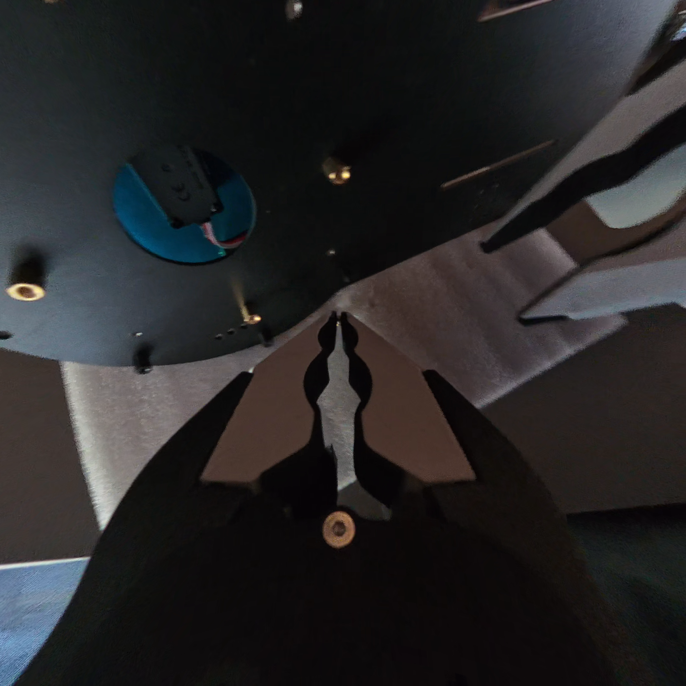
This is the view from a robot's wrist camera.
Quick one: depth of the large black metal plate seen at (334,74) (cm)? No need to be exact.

8 centimetres

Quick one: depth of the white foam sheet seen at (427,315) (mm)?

159 millimetres

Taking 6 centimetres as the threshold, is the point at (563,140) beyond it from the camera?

yes

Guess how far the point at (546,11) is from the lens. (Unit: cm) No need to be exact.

9 centimetres

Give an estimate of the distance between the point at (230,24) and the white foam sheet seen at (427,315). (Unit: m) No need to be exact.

0.13 metres

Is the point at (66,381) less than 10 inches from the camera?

yes

